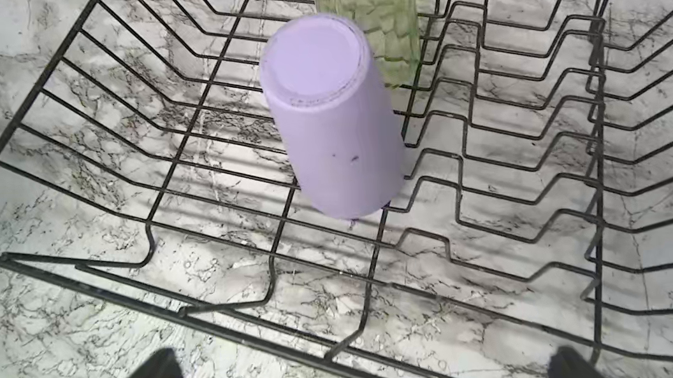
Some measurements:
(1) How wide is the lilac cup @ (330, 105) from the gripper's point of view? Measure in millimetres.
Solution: 63
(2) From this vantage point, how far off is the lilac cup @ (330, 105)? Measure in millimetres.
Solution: 213
